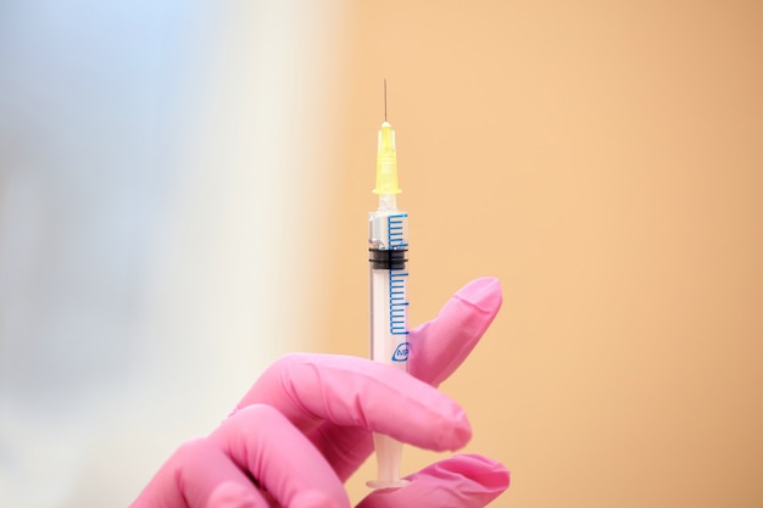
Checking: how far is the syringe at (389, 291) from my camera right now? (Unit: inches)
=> about 15.5 inches
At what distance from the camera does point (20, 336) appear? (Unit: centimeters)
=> about 51.0 centimeters
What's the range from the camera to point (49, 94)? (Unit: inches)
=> about 20.5 inches
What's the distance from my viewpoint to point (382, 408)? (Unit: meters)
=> about 0.362 meters
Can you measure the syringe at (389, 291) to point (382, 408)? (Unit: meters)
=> about 0.043 meters
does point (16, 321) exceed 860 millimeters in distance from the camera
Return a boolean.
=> false
